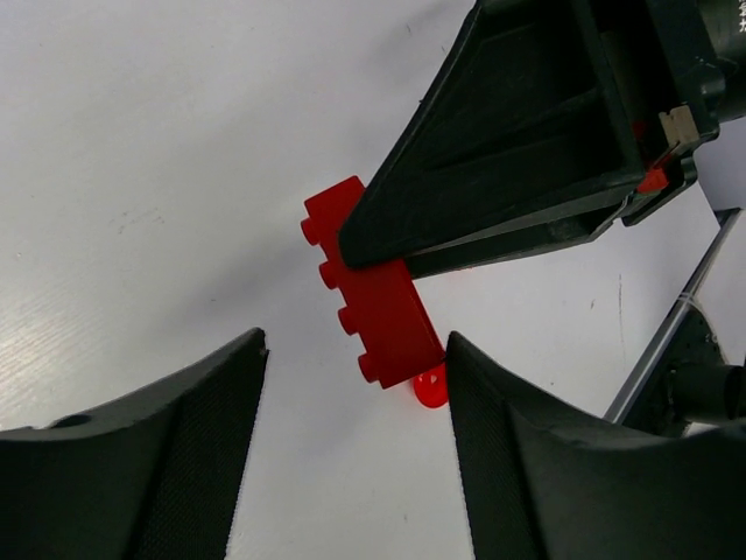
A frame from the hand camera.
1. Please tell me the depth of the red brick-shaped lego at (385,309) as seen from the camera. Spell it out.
Five inches.
